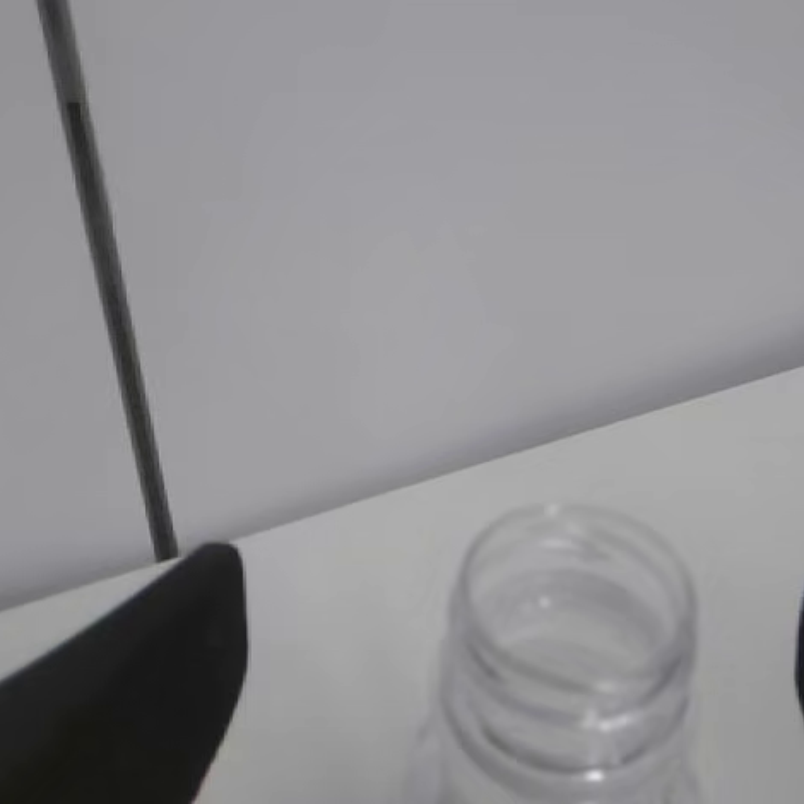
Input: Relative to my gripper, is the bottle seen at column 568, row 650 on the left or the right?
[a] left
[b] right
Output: [b] right
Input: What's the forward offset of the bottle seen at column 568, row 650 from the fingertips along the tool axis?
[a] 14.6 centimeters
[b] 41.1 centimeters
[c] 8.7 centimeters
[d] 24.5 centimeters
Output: [a] 14.6 centimeters
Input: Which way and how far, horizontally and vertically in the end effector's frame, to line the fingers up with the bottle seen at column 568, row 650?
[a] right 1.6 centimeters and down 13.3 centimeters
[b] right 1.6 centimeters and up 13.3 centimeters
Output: [a] right 1.6 centimeters and down 13.3 centimeters
